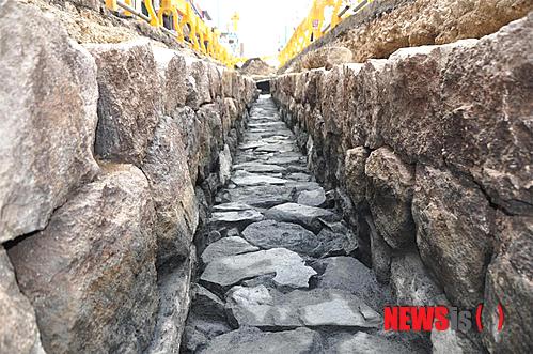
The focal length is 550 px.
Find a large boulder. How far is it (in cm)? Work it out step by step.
Location: (171, 191)
Edge pixels: (165, 116), (176, 260)
Size in pixels = √((176 − 165)² + (260 − 116)²) = 144 px
True size ≈ 41.0 cm
Depth = focal length × true size ÷ size in pixels = 550 × 41.0 ÷ 144 = 156.6 cm
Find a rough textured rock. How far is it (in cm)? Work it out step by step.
Location: (299, 308)
Edge pixels: (228, 304), (378, 314)
Size in pixels = √((378 − 228)² + (314 − 304)²) = 150 px
True size ≈ 48.3 cm
Depth = focal length × true size ÷ size in pixels = 550 × 48.3 ÷ 150 = 177.1 cm
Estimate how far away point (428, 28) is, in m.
1.917
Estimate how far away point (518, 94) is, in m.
1.075
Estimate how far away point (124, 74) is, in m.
1.349
